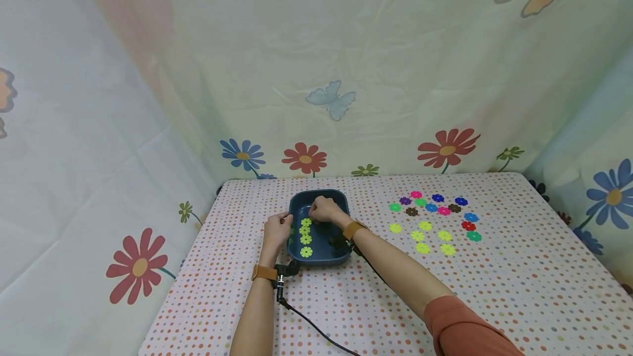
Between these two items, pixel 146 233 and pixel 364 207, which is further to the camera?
pixel 364 207

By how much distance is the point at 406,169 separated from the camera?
798mm

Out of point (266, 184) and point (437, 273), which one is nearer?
point (437, 273)

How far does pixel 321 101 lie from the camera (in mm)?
605

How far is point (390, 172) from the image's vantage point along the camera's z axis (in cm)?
81.7

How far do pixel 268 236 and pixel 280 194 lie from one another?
0.277 m

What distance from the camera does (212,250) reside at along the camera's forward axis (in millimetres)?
674

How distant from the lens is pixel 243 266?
62.6cm

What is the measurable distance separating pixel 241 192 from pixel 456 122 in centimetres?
71.4

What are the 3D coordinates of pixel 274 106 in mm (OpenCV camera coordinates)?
(-112, -211, 624)

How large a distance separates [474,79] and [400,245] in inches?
18.50

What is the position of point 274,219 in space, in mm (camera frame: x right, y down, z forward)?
(-107, 117, 592)

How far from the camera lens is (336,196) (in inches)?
28.14

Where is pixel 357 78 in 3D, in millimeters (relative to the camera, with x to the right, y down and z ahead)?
(96, -259, 557)

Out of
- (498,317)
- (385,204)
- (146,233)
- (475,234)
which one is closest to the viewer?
(498,317)

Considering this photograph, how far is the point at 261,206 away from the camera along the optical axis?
2.568 feet

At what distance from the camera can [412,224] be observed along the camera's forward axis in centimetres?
66.8

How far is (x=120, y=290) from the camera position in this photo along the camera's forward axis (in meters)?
0.463

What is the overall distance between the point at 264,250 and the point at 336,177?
0.424 m

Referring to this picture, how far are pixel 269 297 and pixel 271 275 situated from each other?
0.153 ft

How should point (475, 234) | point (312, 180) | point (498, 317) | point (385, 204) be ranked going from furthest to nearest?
point (312, 180) > point (385, 204) > point (475, 234) > point (498, 317)

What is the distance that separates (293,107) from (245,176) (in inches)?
15.54

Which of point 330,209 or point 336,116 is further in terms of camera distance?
point 336,116
